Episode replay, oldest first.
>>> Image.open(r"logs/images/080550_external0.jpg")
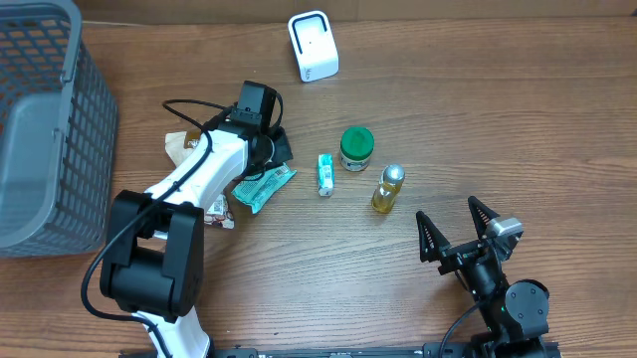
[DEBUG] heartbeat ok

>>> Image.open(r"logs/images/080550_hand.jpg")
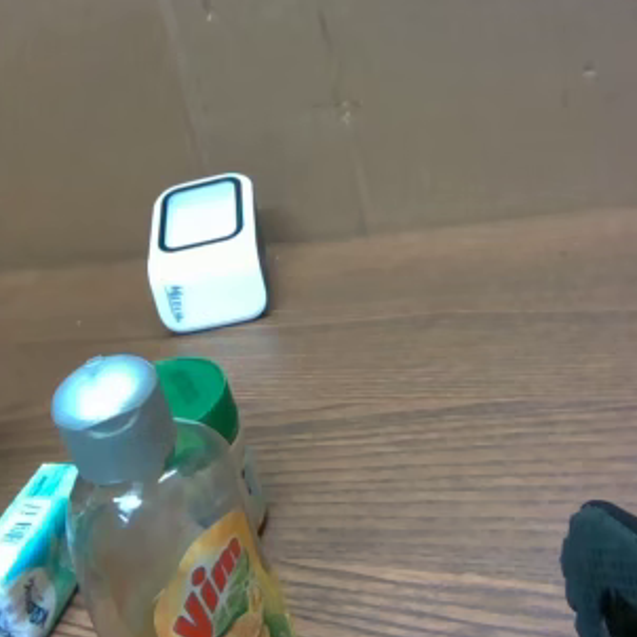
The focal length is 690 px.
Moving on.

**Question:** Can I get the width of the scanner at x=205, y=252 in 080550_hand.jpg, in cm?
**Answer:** It measures about 9.1 centimetres.

